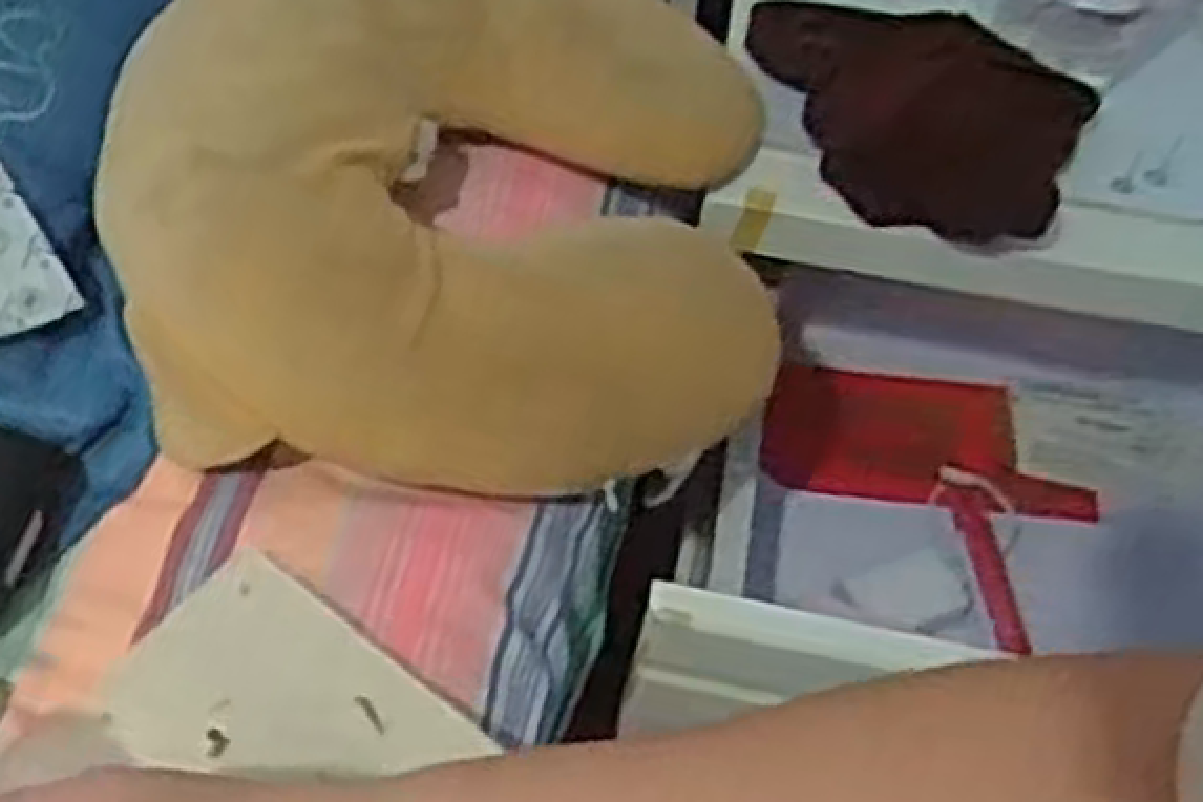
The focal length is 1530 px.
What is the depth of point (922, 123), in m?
0.687
